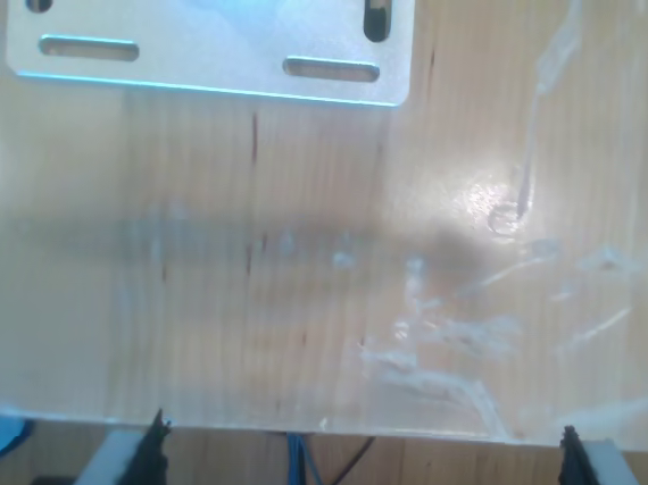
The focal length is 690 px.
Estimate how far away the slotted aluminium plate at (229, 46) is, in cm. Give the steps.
Actual span: about 12.9 cm
Edge pixels: (7, 52), (410, 52)
Span in pixels = 410 - 7 = 403 px
Distance = focal length * actual span / span in pixels = 690 * 12.9 / 403 = 22.1 cm
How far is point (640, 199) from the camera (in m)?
0.245
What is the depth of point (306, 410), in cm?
23.9
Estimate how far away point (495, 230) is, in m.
0.241
